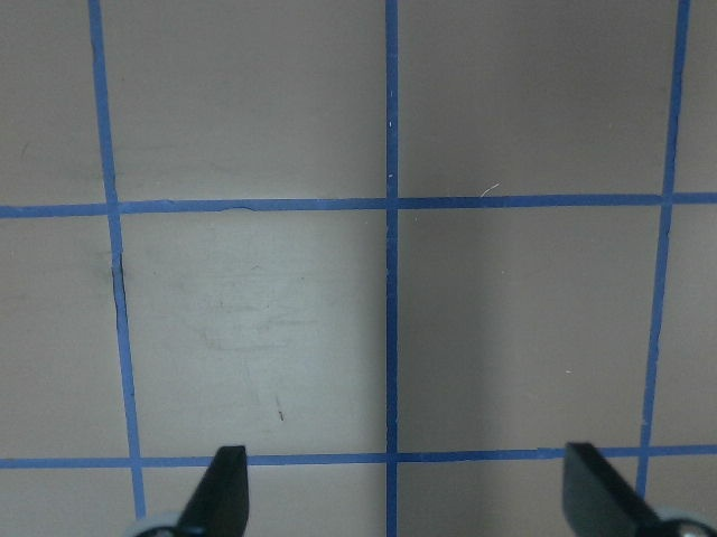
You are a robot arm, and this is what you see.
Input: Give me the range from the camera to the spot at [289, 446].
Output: About 486 mm.
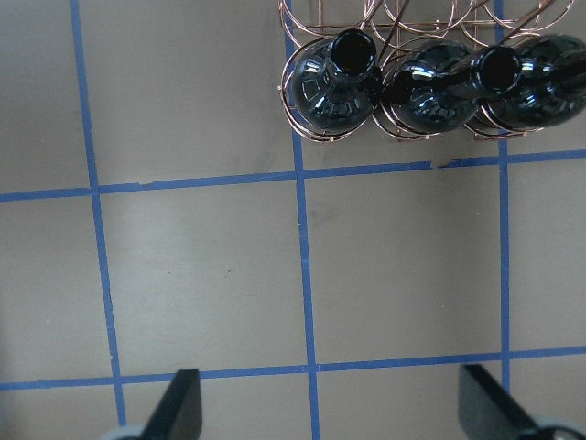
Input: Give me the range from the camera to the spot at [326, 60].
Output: About 304 mm.
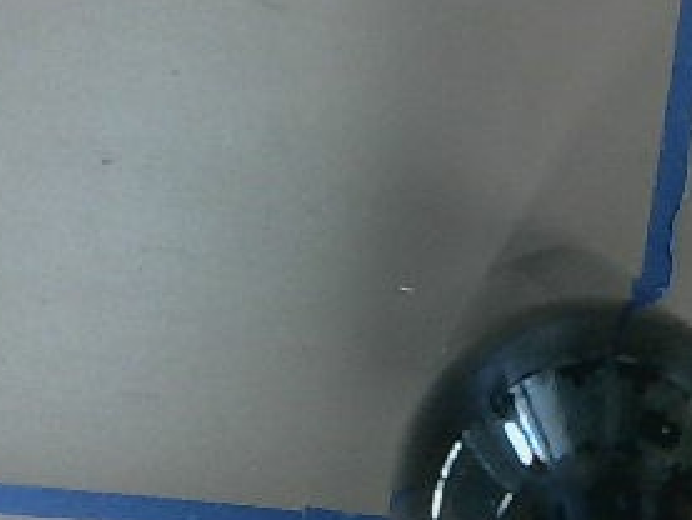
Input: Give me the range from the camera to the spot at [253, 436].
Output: About 387 mm.
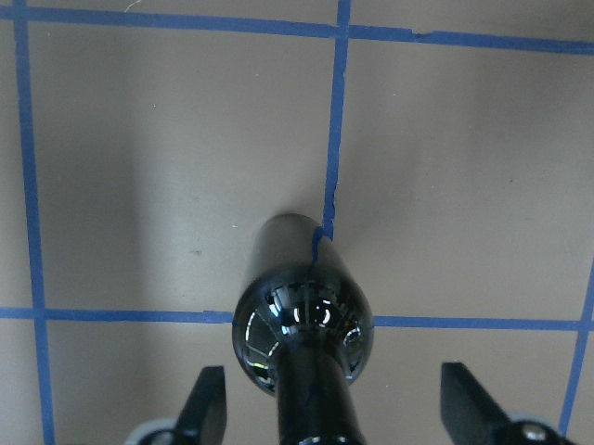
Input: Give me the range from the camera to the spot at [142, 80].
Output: About 332 mm.
